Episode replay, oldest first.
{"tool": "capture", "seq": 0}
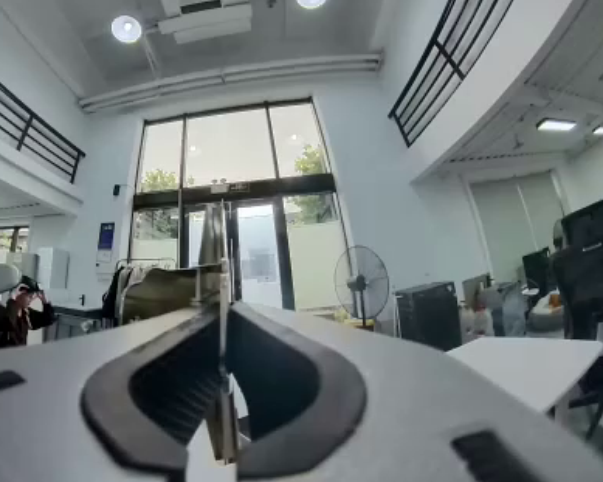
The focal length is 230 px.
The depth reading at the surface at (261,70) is 3.7 m.
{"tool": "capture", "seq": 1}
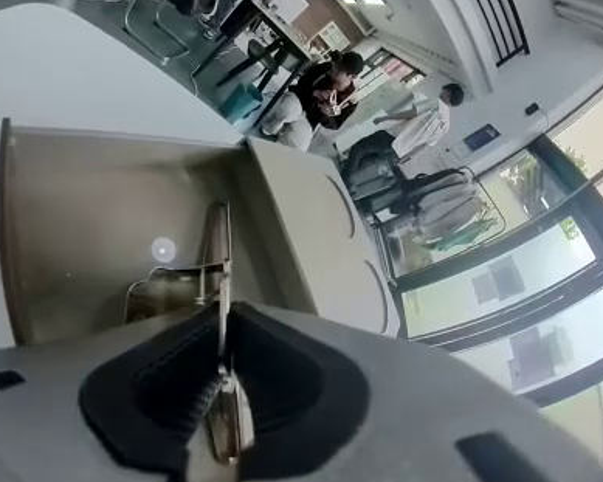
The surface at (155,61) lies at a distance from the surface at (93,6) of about 0.7 m.
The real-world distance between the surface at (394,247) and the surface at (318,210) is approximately 3.6 m.
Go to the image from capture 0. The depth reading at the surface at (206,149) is 4.0 m.
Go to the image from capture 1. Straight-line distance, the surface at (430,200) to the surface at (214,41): 3.2 m.
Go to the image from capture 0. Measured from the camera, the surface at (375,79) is 4.3 m away.
